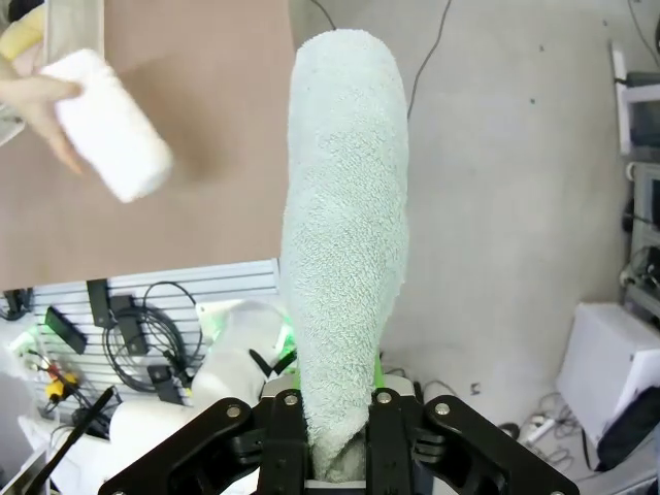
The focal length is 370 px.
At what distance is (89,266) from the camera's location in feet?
1.976

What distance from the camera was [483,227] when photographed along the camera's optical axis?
1.429 metres

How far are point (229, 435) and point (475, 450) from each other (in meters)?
0.067

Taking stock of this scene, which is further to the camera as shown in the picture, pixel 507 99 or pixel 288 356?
pixel 507 99

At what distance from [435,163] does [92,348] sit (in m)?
1.316

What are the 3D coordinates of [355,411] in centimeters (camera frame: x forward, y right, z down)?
(10.1, 0.7, 4.5)

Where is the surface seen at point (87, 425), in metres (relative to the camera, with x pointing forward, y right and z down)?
(0.632, -0.528, 0.369)

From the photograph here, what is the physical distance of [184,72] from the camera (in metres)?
0.492

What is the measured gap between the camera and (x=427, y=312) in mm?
1552

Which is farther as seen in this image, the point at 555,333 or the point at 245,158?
the point at 555,333

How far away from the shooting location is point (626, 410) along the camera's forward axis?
1045mm

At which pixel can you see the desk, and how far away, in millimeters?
(206,125), 514 millimeters

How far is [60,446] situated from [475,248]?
5.630ft

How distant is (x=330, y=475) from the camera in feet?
0.304

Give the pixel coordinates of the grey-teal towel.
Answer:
(347,206)

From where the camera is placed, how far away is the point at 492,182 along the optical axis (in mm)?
1375

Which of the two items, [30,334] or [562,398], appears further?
[562,398]

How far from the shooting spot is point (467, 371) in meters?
1.616

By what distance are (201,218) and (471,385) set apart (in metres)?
1.546
